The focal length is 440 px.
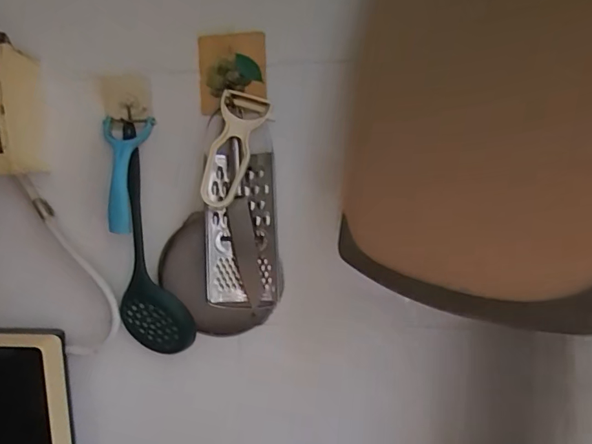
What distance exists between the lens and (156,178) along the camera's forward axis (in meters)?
0.578

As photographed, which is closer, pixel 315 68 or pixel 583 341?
pixel 583 341

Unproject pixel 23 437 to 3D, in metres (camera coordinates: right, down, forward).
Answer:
(-0.316, 0.250, 0.477)

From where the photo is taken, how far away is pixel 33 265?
0.646m

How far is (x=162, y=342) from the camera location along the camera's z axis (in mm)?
517

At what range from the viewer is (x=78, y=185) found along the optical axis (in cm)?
55.5

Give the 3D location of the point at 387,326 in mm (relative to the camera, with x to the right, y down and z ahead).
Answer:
(112, 130, 551)

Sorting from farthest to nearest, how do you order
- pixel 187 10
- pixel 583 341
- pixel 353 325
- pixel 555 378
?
pixel 353 325 → pixel 555 378 → pixel 187 10 → pixel 583 341

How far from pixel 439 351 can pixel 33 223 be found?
583 millimetres

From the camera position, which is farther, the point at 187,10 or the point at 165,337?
the point at 165,337

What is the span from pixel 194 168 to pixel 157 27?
161mm

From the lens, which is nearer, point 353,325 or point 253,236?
point 253,236

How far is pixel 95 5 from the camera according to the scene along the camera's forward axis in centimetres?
48.4

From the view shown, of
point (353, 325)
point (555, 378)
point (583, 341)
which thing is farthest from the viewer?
point (353, 325)

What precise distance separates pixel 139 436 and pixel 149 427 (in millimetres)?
20

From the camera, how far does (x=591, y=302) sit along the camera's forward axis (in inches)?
9.73

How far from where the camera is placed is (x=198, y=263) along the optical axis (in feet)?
1.652

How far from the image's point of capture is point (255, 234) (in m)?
0.493

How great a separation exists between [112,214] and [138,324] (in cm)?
13.4

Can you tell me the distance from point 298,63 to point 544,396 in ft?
1.455

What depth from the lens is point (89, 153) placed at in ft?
1.788

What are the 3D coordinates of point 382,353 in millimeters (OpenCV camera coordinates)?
(108, 167, 557)

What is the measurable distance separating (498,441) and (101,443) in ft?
1.724
